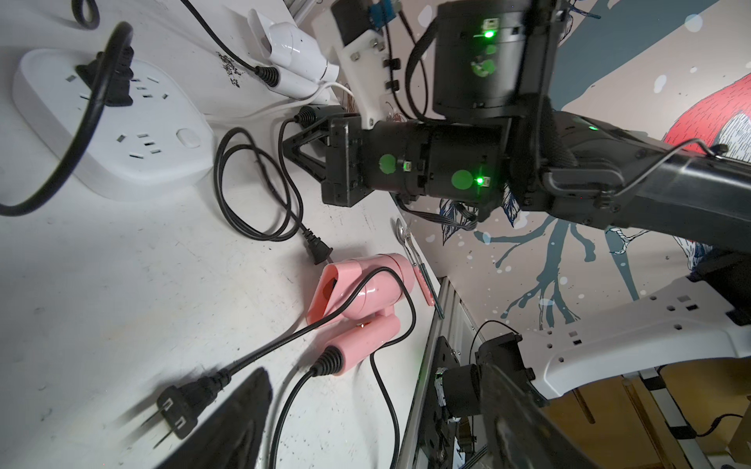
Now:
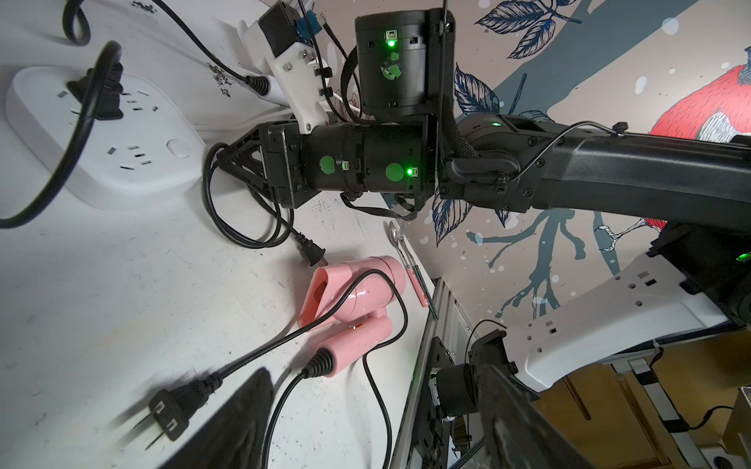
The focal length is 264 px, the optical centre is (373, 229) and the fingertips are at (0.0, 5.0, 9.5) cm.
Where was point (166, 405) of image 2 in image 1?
[174, 402]
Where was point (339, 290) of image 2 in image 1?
[349, 288]
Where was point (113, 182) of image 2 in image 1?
[122, 171]
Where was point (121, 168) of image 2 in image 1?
[131, 156]
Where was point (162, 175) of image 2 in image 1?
[172, 165]
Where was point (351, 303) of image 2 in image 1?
[360, 301]
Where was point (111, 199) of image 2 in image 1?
[120, 189]
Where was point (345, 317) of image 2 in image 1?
[353, 315]
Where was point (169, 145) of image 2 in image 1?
[179, 134]
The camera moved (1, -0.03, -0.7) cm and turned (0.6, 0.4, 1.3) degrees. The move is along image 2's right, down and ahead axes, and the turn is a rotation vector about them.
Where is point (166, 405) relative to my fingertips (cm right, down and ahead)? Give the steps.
Match in image 1: (174, 402)
Lens distortion: small
Without the rotation = (174, 402) rotated by (-0.6, -0.4, -1.3) degrees = (174, 411)
Disparity in x = 174 - 166 = 8 px, too small to triangulate
Estimated depth ≈ 16.0 cm
Right of the camera ≈ -12.6 cm
Down from the camera ≈ 10.1 cm
Offset = (right, down, depth) - fingertips = (-12.6, 10.1, 16.0) - (0.0, 5.0, 9.5) = (-12.6, 5.1, 6.5) cm
Between the fingers? no
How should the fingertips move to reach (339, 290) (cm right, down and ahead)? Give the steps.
Match in image 1: (349, 288)
Lens distortion: small
Without the rotation = (349, 288) rotated by (-0.6, -0.4, -1.3) degrees = (348, 292)
Disparity in x = 348 - 339 = 9 px, too small to triangulate
Estimated depth ≈ 27.8 cm
Right of the camera ≈ -3.6 cm
Down from the camera ≈ 6.1 cm
Offset = (right, down, depth) - fingertips = (-3.6, 6.1, 27.8) - (0.0, 5.0, 9.5) = (-3.6, 1.1, 18.3) cm
Between the fingers? no
